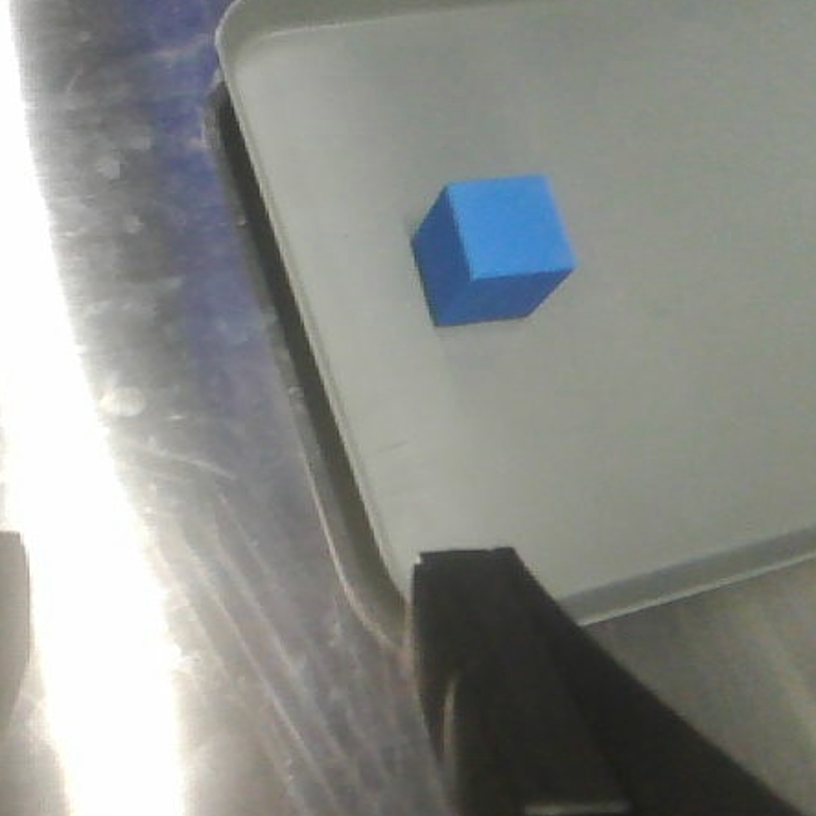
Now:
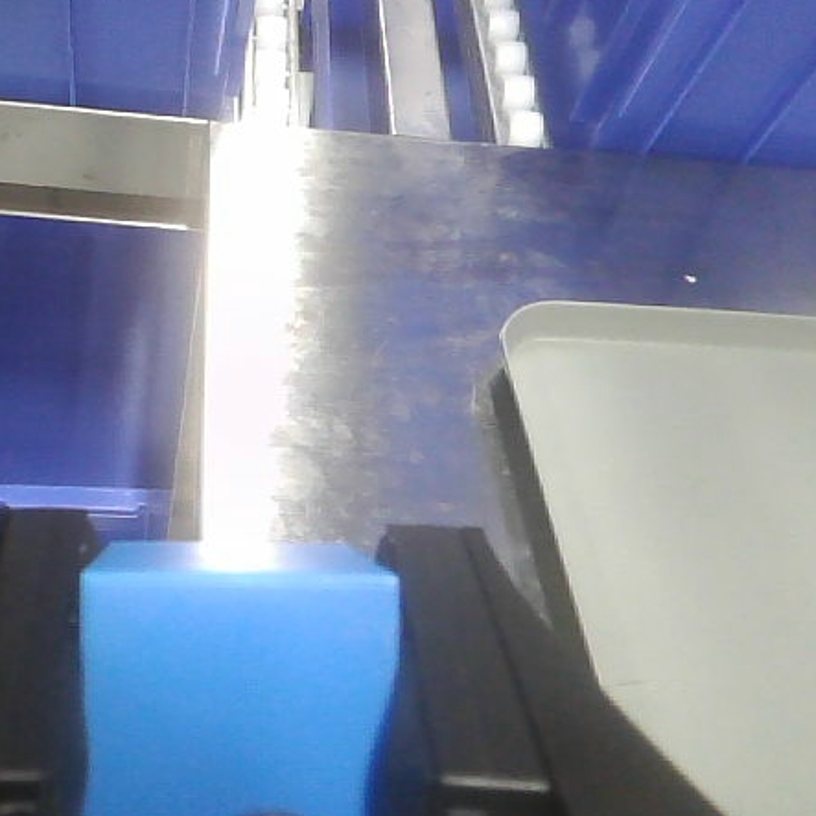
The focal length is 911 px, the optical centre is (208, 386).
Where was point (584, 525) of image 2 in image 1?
[334, 271]
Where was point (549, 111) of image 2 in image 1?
out of view
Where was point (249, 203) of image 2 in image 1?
out of view
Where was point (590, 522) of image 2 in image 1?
[340, 265]
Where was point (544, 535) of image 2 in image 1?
[291, 292]
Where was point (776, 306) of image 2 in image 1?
out of view
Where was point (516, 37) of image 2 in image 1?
out of view
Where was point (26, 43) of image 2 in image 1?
out of view
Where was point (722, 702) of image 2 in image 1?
[491, 446]
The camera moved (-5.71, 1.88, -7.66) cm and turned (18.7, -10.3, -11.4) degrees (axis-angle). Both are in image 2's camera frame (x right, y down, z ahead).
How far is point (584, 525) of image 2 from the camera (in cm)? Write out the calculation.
In image 1: (334, 271)
Lens distortion: small
Corrected for the turn = (334, 271) rotated by (-18.7, 10.3, 11.4) degrees = (502, 618)
Shift in y = 618 − 525 = 93 px
Pixels from centre = 618 − 386 = 232 px
Depth = (focal length × move down − pixels from centre × move ahead) ÷ shift = (911 × 1.88 − 232 × (-7.66)) ÷ 93 = (1712.68 − (-1777.12)) ÷ 93 = 3489.8 ÷ 93 = 37.5 cm
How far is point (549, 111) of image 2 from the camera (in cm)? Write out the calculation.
In image 1: out of view, so can't triangulate
Depth ≈ 62.1 cm
